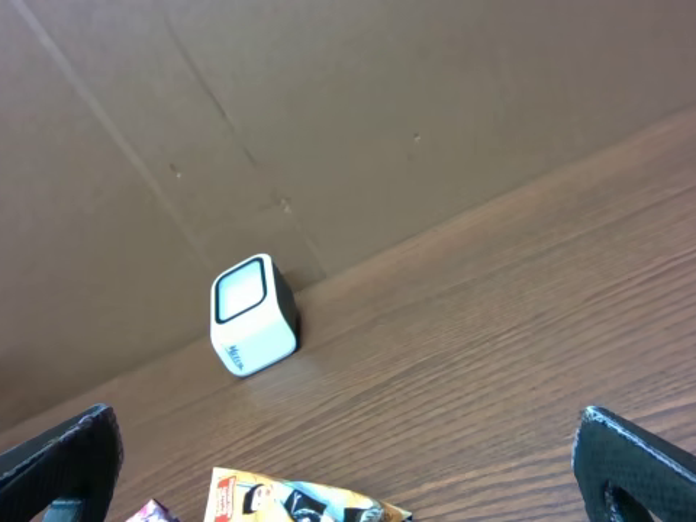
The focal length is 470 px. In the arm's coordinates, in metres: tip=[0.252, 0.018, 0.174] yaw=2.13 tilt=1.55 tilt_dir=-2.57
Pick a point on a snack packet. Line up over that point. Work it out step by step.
Snack packet: at (251, 498)
Where the gripper would land: below the picture
Gap right in the picture: about -0.139 m
Gap up in the picture: about 0.120 m
Picture right, in the arm's axes = (cos(yaw), sin(yaw)) = (cos(2.13), sin(2.13)) = (-0.531, 0.848)
Picture up, in the arm's axes = (-sin(yaw), cos(yaw)) = (-0.848, -0.531)
Move = gap right * picture right + gap up * picture up = -0.139 * (-0.531, 0.848) + 0.120 * (-0.848, -0.531) = (-0.028, -0.182) m
New position = tip + move = (0.252, 0.018) + (-0.028, -0.182) = (0.224, -0.164) m
Length of the move = sqrt((-0.028)^2 + (-0.182)^2) = 0.184 m
Lined up before the move (within 0.02 m)? 0.184 >= 0.02, so no
